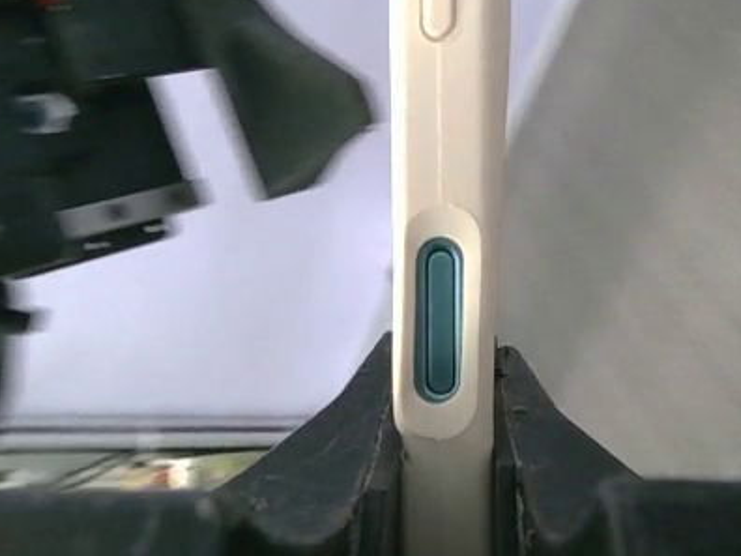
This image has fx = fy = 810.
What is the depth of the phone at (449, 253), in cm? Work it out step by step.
Physical span: about 1.1 cm
Endpoints: (395, 253), (496, 253)
Span in the image = 496 - 395 = 101 px
Distance = focal length * physical span / span in the image = 810 * 1.1 / 101 = 8.8 cm
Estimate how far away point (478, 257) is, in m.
0.09
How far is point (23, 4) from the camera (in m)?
0.25
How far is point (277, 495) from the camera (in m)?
0.07
